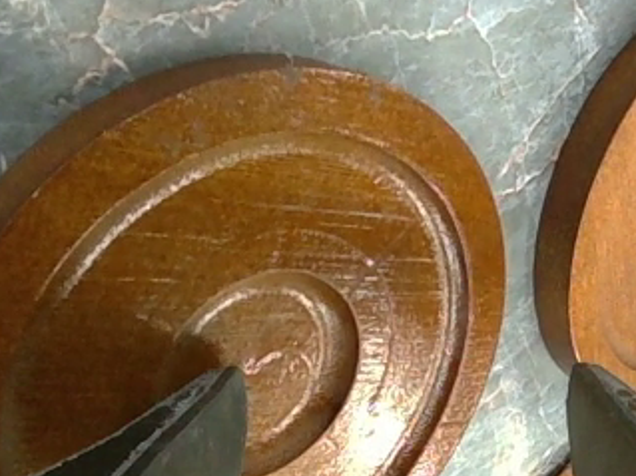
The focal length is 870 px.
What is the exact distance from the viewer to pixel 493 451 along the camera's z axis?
0.211 m

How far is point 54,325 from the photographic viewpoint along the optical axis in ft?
0.414

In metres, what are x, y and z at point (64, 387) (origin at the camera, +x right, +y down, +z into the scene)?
(-0.037, 0.022, 0.130)

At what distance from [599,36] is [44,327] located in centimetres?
12.6

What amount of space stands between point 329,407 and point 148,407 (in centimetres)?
3.8

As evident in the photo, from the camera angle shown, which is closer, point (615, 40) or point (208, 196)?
point (208, 196)

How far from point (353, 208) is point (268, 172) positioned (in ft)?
0.064

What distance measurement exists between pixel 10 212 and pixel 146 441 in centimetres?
3.5

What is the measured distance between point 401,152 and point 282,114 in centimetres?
2.6

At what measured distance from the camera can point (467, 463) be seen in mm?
207

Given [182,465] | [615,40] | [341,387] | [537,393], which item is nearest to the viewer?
[182,465]

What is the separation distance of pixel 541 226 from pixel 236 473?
0.289 ft

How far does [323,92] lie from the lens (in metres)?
0.137

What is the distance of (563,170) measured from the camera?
0.186 m

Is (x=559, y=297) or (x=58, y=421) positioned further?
(x=559, y=297)

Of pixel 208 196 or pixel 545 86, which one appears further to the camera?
pixel 545 86

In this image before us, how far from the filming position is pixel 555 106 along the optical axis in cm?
18.1

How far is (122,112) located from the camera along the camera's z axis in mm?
123

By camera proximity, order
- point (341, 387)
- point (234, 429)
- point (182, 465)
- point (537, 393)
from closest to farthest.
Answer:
1. point (182, 465)
2. point (234, 429)
3. point (341, 387)
4. point (537, 393)

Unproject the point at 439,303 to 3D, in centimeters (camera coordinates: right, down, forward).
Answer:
(2.4, 1.3, 16.9)

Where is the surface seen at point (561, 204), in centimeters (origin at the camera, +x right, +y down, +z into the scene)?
(5.4, -0.7, 18.6)

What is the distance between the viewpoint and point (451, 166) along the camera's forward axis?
0.158m

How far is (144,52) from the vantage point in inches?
5.07
